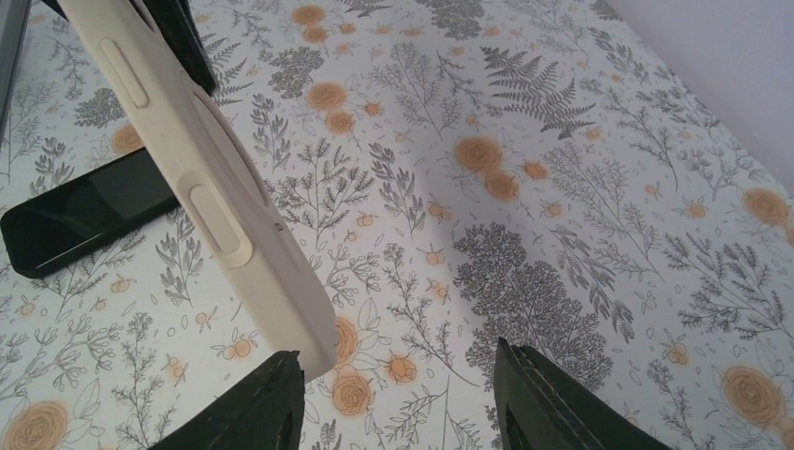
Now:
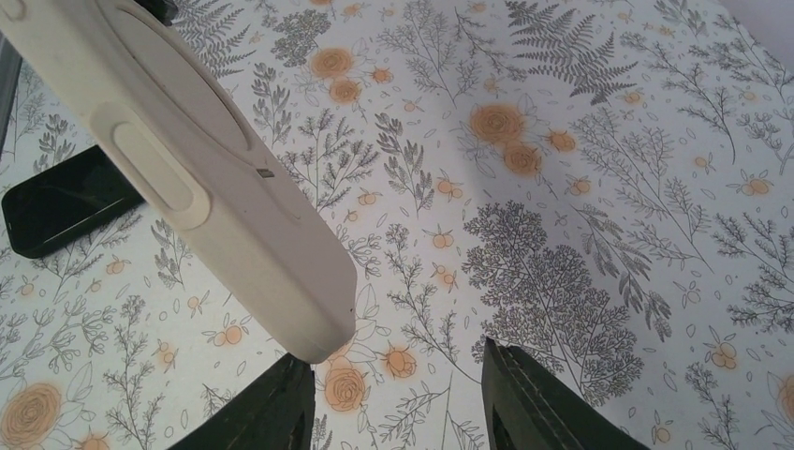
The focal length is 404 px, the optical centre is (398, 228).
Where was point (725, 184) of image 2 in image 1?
[671, 208]
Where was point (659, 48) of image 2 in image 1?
[612, 92]
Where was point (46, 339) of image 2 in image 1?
[49, 358]
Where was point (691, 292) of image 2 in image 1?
[648, 300]
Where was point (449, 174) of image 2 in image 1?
[439, 199]
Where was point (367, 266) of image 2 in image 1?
[367, 282]
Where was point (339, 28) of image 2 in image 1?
[332, 65]
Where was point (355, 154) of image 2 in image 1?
[352, 179]
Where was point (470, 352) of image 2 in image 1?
[464, 357]
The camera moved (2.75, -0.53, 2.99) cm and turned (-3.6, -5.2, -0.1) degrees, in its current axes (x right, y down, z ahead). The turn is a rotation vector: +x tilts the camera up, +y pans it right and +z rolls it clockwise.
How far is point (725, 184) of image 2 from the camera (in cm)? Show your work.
In image 1: (671, 208)
Lens distortion: small
Without the rotation = (671, 208) rotated by (3.6, 5.2, 0.1) degrees = (730, 181)
Shift in x = 730 - 725 = 5 px, too small to triangulate
Depth ≈ 30.7 cm
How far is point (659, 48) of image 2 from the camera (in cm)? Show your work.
In image 1: (612, 92)
Lens distortion: small
Without the rotation = (612, 92) rotated by (3.6, 5.2, 0.1) degrees = (668, 55)
Shift in x = 668 - 659 = 9 px, too small to triangulate
Depth ≈ 37.2 cm
